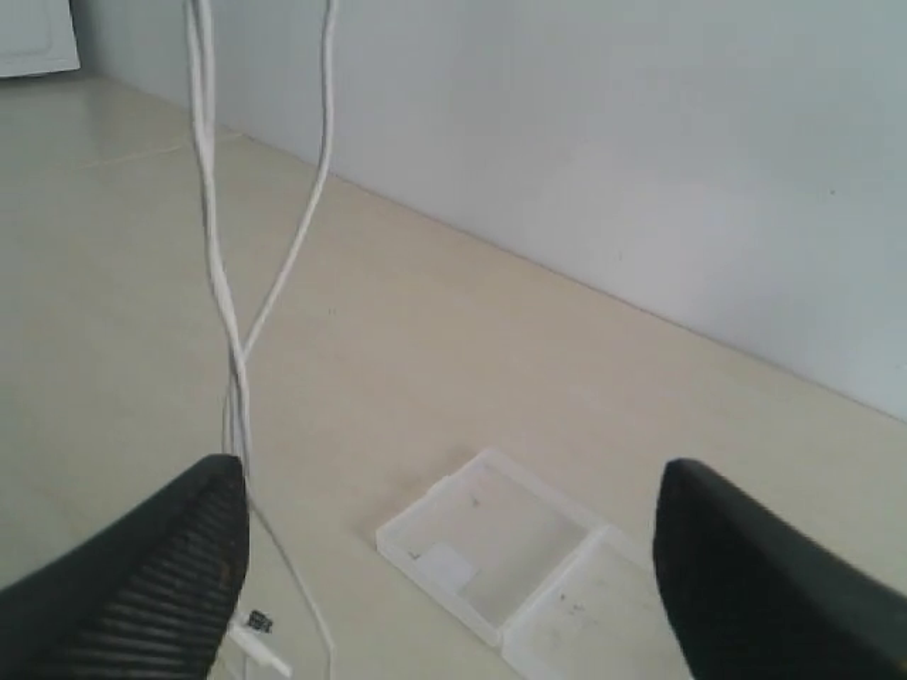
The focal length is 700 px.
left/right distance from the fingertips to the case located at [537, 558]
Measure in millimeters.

Best guess: 55 millimeters right.

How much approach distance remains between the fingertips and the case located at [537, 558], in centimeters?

Around 23.9 centimeters forward.

